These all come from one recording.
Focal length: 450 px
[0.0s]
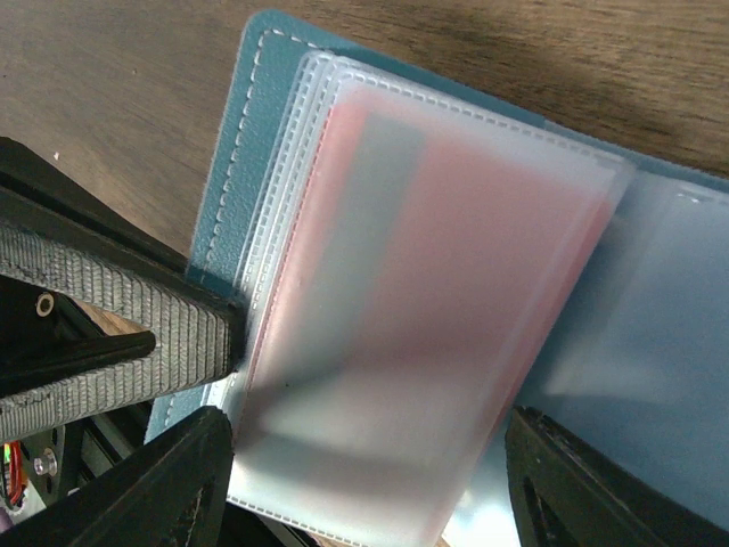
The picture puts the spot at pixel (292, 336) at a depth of 0.089 meters.
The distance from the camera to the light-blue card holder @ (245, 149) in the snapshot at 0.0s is 0.085 meters.
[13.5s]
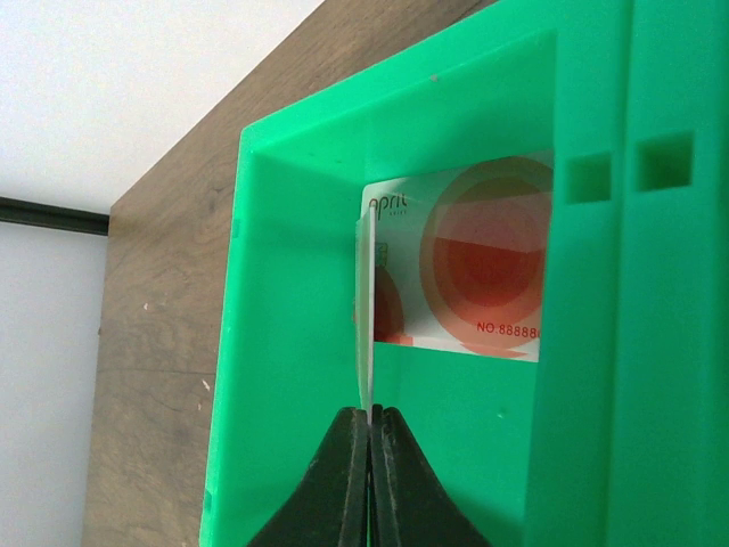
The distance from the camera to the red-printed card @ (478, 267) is 0.129 meters.
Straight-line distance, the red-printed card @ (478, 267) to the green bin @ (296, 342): 0.068 meters.
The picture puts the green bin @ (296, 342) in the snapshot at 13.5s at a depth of 0.156 meters.
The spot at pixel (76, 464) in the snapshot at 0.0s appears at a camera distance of 0.247 meters.
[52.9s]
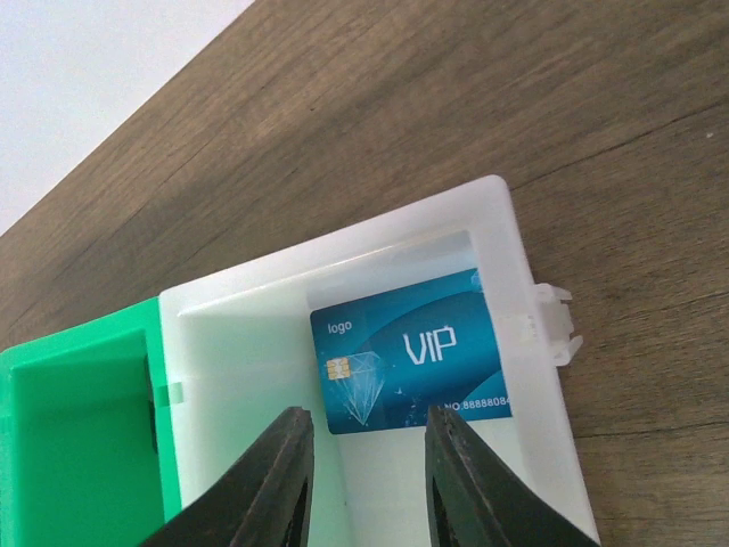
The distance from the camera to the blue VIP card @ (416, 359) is 0.172 meters.
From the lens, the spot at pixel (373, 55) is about 0.209 meters away.
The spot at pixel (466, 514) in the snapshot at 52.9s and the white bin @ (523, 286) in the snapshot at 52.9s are 0.050 meters apart.
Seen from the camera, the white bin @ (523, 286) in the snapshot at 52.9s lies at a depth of 0.097 meters.
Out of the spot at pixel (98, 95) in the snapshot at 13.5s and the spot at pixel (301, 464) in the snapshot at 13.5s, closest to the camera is the spot at pixel (301, 464) in the snapshot at 13.5s.
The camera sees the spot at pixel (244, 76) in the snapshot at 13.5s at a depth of 0.347 meters.
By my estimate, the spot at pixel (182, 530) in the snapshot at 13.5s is 0.348 meters from the camera.
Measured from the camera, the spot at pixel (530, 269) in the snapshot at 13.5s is 0.116 meters away.
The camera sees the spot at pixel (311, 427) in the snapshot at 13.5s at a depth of 0.161 meters.
